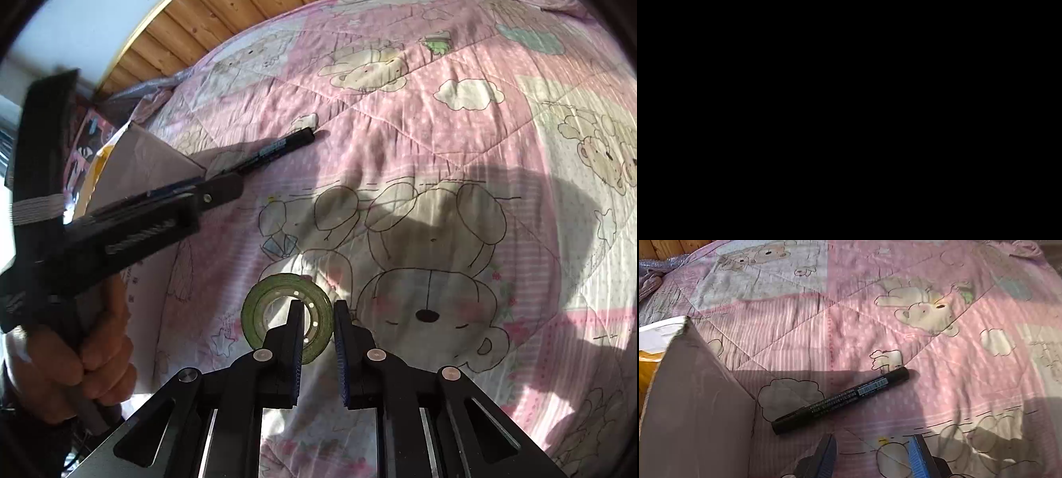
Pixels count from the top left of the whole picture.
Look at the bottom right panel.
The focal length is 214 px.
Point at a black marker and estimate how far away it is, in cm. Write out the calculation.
Pixel: (840, 400)
Opposite edges: (773, 429), (908, 370)
Size in pixels = √((908 - 773)² + (429 - 370)²) = 147 px
True size ≈ 13.5 cm
Depth = focal length × true size / size in pixels = 214 × 13.5 / 147 = 19.7 cm
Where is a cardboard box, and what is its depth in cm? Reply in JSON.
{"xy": [695, 426], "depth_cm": 8.9}
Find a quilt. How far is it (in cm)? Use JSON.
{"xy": [941, 364], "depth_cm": 22.2}
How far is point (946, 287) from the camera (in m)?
0.286
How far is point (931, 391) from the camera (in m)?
0.207
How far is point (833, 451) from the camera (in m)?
0.115
